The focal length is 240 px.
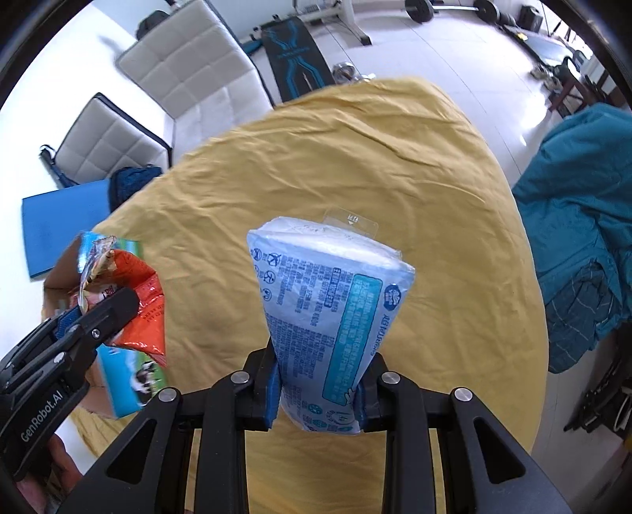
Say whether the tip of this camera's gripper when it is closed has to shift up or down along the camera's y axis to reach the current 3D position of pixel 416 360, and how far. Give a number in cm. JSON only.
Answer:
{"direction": "down", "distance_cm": 5.5}

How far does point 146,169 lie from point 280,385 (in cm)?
100.5

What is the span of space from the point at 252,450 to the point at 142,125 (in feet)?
3.418

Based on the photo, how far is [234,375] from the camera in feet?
0.257

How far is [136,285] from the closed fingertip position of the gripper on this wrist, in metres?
0.124

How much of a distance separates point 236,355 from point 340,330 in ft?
0.768

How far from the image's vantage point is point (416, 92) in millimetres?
236

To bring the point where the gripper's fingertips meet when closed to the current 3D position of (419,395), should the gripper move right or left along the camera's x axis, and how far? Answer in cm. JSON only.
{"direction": "right", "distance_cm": 3.3}

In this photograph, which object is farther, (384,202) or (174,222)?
(174,222)

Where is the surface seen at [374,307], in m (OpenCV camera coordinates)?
(0.019, 0.013, 0.076)

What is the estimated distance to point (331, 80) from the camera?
3.083 ft

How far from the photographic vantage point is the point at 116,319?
94mm

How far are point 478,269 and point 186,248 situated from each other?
0.349 m

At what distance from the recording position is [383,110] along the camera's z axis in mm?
240

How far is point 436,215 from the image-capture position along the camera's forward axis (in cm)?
21.5

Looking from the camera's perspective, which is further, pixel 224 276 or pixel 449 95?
pixel 449 95

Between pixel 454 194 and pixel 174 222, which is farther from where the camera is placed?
pixel 174 222

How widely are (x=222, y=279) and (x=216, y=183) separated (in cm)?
12.6

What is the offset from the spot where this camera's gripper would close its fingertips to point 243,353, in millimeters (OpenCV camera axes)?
(-86, 64, 139)

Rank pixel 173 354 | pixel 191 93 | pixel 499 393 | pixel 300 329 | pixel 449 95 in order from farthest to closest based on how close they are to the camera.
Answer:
pixel 449 95, pixel 191 93, pixel 173 354, pixel 499 393, pixel 300 329

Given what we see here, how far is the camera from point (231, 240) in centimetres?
27.9

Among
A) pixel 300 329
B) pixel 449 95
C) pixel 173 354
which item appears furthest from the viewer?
pixel 449 95

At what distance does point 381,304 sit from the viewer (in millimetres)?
76

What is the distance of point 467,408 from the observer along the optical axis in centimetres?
5.7

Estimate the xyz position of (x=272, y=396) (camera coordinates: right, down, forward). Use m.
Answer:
(-0.015, 0.045, 0.076)

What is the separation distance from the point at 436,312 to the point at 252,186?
0.810 feet

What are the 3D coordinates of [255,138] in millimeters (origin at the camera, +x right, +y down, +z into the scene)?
(-77, -169, 276)
